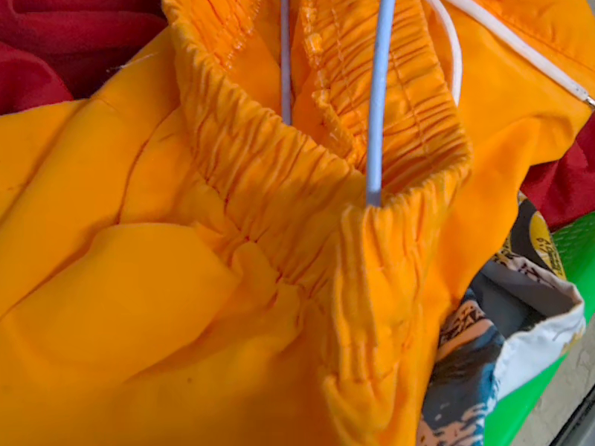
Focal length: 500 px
Between the surface at (559, 293) and the surface at (300, 212), the one that lies farther from the camera is the surface at (559, 293).
The estimated depth of the surface at (143, 137) from the camera is 16.5 centimetres.
Along the camera's viewing axis, the surface at (115, 237) is 14.3 centimetres out.
Measured from the camera, the surface at (97, 4) is 20.8 centimetres away.
Measured point to point, the surface at (300, 212) and the surface at (75, 413) are 6.8 centimetres apart.
